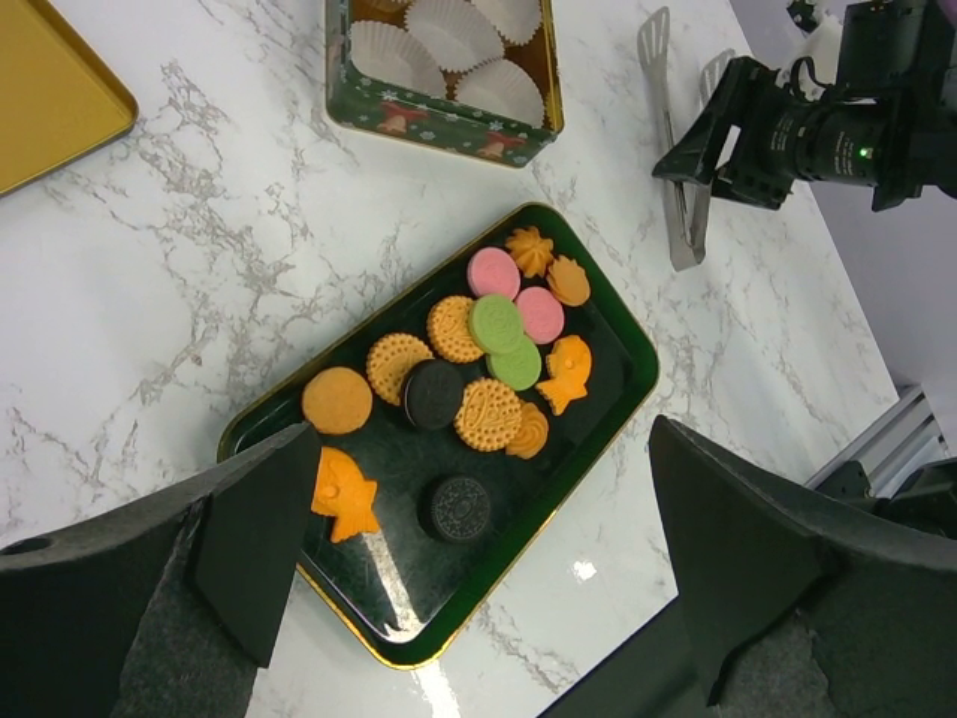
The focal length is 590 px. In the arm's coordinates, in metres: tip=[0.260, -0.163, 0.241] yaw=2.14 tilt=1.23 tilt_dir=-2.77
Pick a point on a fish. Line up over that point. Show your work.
Fish: pixel (343, 495)
Where the gripper would land: (300, 495)
Error right in the picture ≈ 0.020 m
Error up in the picture ≈ 0.000 m
Picture right, in the arm's axes = (cos(yaw), sin(yaw)) = (cos(2.14), sin(2.14)) = (-0.539, 0.842)
Picture up, in the arm's axes = (-sin(yaw), cos(yaw)) = (-0.842, -0.539)
Move = error right · picture right + error up · picture up = 0.020 · (-0.539, 0.842) + 0.000 · (-0.842, -0.539) = (-0.011, 0.017) m
Goal = tip + move = (0.260, -0.163) + (-0.011, 0.017) = (0.249, -0.146) m
Length of the move = √((-0.011)² + 0.017²) = 0.02025 m
Lined up to begin with (within 0.02 m)? 0.02025 ≥ 0.02, so no
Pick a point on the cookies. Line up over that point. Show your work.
Cookies: pixel (515, 364)
Where the gripper would land: (300, 495)
Error right in the picture ≈ 0.142 m
Error up in the picture ≈ 0.097 m
Picture right, in the arm's axes = (cos(yaw), sin(yaw)) = (cos(2.14), sin(2.14)) = (-0.539, 0.842)
Picture up, in the arm's axes = (-sin(yaw), cos(yaw)) = (-0.842, -0.539)
Move = error right · picture right + error up · picture up = 0.142 · (-0.539, 0.842) + 0.097 · (-0.842, -0.539) = (-0.158, 0.067) m
Goal = tip + move = (0.260, -0.163) + (-0.158, 0.067) = (0.102, -0.096) m
Length of the move = √((-0.158)² + 0.067²) = 0.172 m
Lined up to begin with (within 0.02 m)? 0.172 ≥ 0.02, so no
